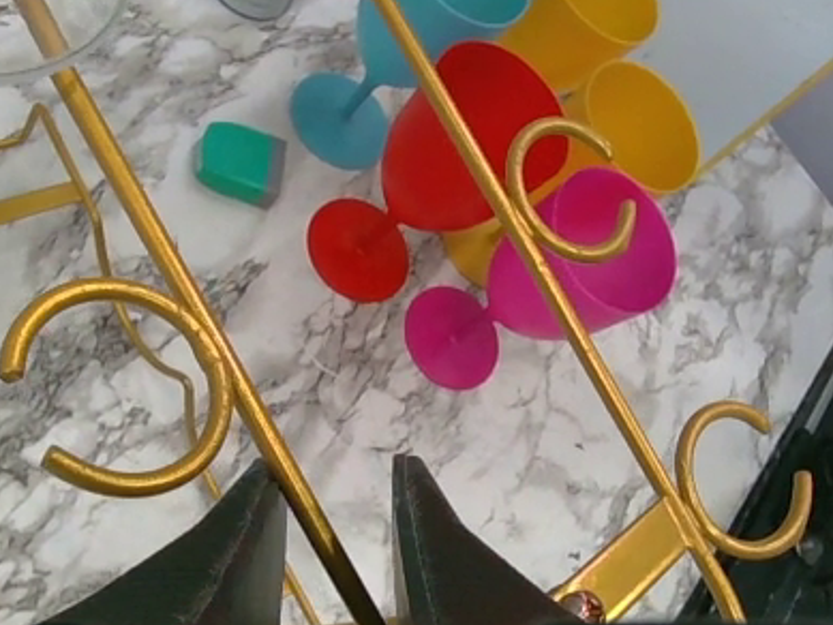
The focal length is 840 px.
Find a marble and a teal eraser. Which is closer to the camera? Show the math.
Marble: at (534, 467), depth ~ 58.1 cm
Teal eraser: at (238, 159), depth ~ 51.7 cm
Comparison: 51.7 < 58.1
Closer: teal eraser
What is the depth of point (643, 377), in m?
0.655
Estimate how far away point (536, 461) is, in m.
0.584
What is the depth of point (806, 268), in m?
0.796
